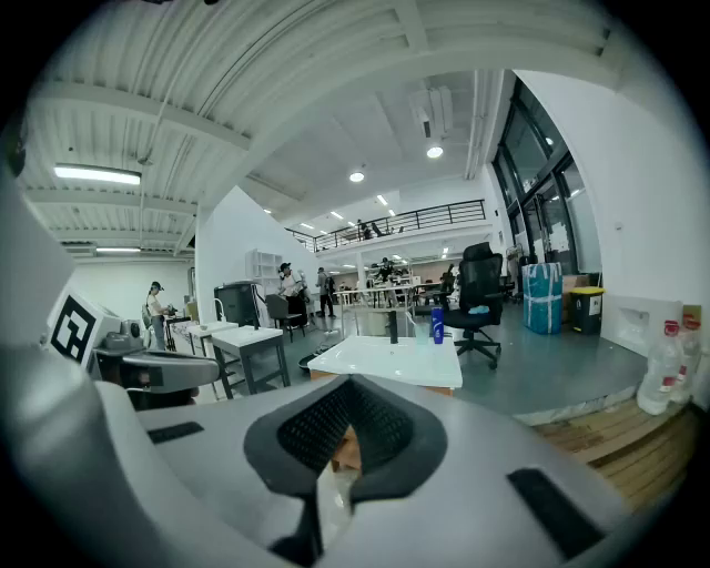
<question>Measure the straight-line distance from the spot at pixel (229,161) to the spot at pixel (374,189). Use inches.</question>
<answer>That's roughly 224.2 in.</answer>
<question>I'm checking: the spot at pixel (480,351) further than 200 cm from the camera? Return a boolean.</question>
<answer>False</answer>
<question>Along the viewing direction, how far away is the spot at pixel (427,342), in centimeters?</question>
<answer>About 76.6 cm.</answer>
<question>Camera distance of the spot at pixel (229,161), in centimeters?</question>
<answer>141.5 cm, roughly.</answer>
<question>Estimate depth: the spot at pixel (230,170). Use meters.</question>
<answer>About 1.440 m.</answer>
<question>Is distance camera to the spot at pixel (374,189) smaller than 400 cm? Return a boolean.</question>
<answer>False</answer>
